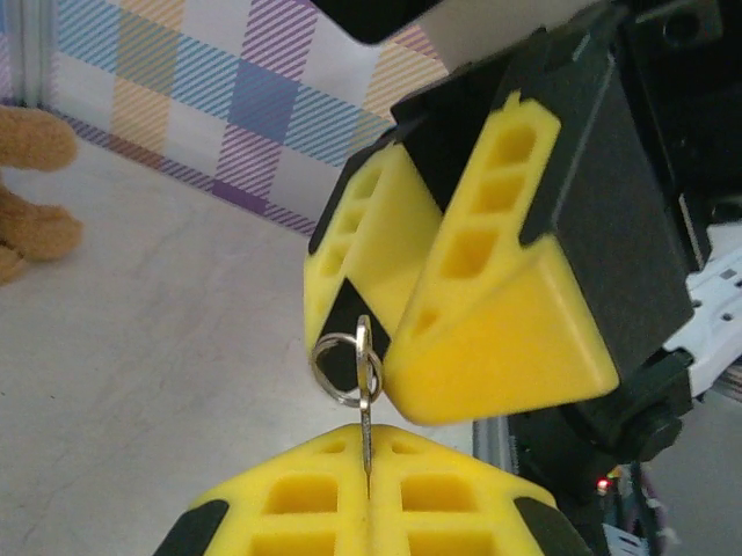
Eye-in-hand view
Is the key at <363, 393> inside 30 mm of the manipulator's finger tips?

yes

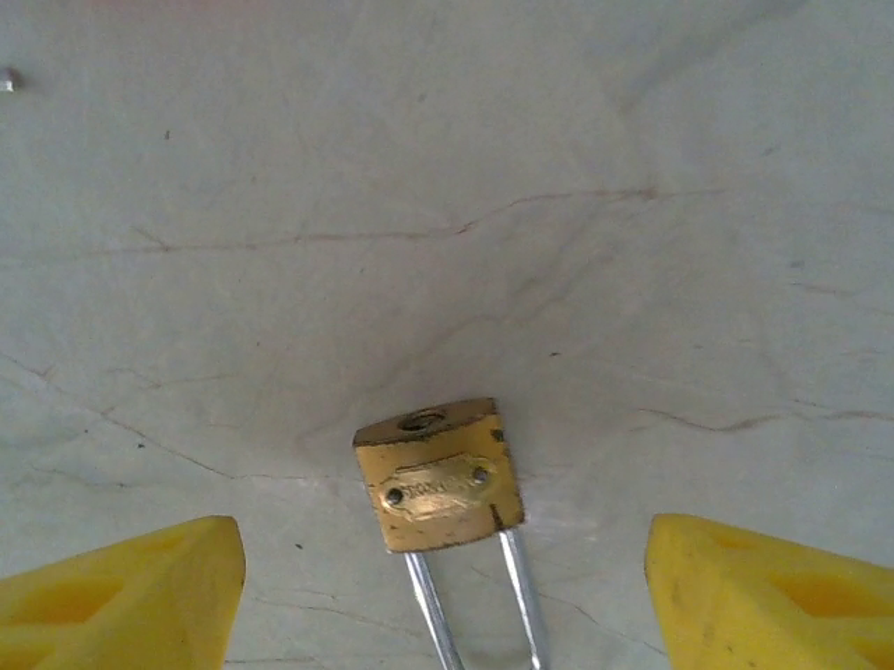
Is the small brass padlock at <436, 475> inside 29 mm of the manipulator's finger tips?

yes

